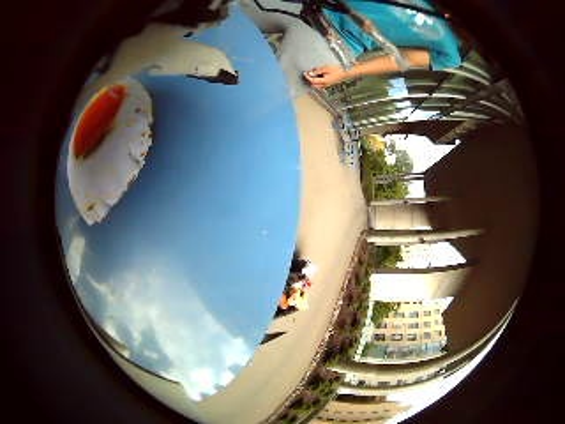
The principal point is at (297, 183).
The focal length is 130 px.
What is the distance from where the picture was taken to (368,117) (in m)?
3.655

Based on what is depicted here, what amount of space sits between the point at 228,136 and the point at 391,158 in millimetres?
6907

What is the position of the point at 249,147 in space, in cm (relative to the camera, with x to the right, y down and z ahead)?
(-7.4, -7.8, 20.6)

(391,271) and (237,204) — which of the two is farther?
(391,271)

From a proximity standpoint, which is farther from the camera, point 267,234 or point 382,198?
point 382,198

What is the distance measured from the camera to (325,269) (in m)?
2.253

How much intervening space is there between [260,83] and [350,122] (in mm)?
4877

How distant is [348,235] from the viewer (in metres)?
3.509

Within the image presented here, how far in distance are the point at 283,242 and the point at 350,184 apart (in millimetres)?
4093

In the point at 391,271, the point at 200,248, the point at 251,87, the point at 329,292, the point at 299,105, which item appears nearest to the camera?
the point at 200,248

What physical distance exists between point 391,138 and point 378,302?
708.9 cm

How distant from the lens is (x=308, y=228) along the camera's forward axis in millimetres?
1782

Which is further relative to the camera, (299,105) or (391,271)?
(391,271)

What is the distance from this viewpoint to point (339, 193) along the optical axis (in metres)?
3.070

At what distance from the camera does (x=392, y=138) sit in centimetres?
485.9

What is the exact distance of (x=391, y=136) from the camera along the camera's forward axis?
16.072ft

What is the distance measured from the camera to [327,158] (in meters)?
2.645

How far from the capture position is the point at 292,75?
387 millimetres

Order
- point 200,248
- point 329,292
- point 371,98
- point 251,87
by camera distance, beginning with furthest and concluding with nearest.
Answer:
point 371,98 > point 329,292 > point 251,87 > point 200,248

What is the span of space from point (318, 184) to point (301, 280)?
1509 mm

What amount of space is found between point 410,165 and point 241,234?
7021 millimetres

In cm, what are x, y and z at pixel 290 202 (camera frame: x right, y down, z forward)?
(-0.9, 1.8, 29.7)

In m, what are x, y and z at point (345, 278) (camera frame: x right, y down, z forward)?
(1.569, 2.583, 3.496)
